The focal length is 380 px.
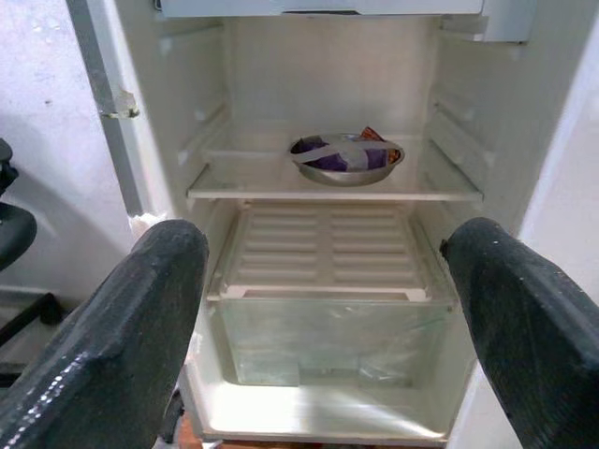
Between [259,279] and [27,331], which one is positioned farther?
[27,331]

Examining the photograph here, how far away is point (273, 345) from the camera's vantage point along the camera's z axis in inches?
25.67

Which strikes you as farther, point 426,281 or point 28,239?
point 28,239

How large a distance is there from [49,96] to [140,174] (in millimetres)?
639

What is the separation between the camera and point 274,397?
2.243ft

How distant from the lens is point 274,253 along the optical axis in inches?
25.19

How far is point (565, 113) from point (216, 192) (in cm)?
37.9

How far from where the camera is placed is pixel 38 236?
1.039 m

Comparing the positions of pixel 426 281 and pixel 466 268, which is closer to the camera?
pixel 466 268

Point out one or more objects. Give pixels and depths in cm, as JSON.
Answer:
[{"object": "metal bowl", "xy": [346, 156], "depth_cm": 51.2}, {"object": "top shelf", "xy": [254, 183], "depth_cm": 51.2}]

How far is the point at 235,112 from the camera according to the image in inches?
27.10

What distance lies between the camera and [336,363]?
2.204 ft

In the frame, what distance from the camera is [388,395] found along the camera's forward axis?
2.241ft

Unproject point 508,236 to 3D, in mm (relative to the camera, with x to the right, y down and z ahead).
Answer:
(47, 3, 85)

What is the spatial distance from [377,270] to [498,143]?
10.03 inches

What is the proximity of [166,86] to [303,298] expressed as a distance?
34.4 centimetres

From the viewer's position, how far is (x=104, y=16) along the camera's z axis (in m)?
0.315

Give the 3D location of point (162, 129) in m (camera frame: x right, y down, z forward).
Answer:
(-0.150, -0.099, 0.412)
